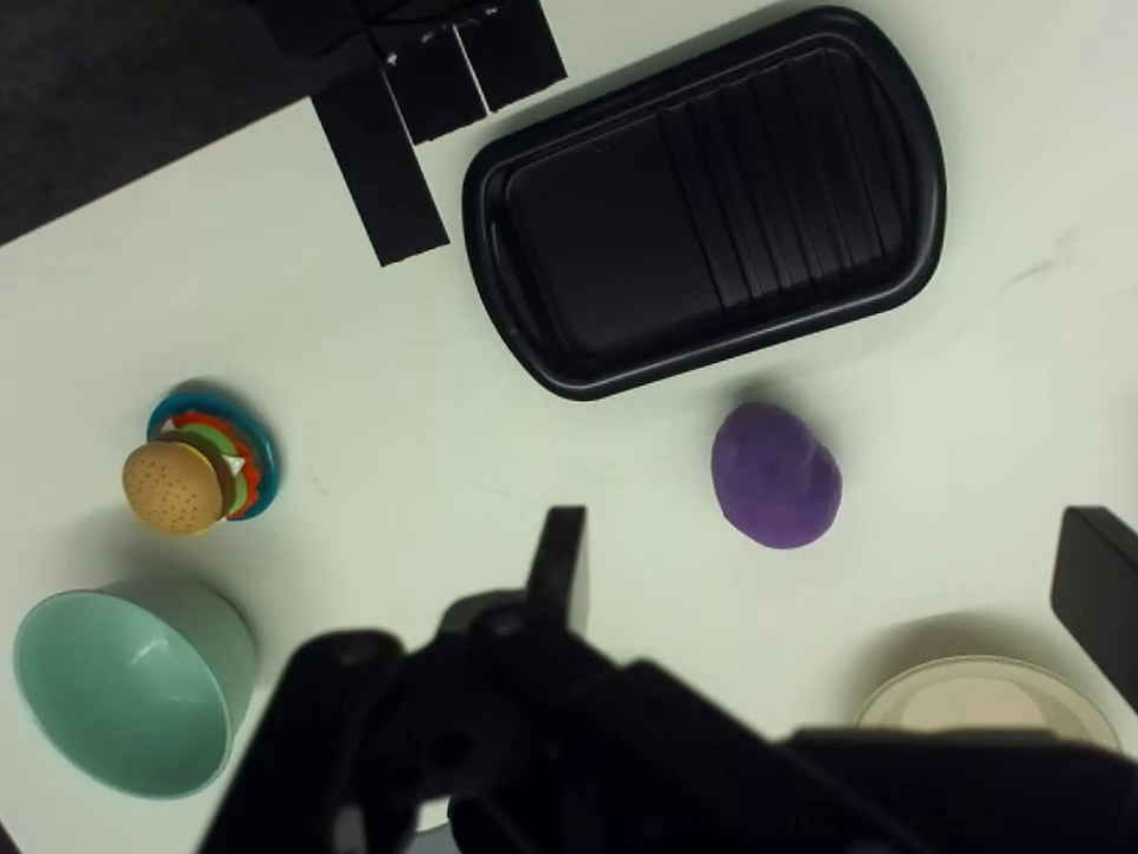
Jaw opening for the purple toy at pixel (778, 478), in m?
Just about 0.082 metres.
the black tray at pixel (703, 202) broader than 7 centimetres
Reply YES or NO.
YES
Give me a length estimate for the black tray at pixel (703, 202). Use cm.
About 26.2 centimetres.
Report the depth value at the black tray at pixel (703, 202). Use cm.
The black tray at pixel (703, 202) sits about 48.0 centimetres away.
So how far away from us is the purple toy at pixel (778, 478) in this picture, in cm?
Close to 47.0 centimetres.
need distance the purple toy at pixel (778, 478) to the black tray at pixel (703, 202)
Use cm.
My estimate is 15.8 centimetres.
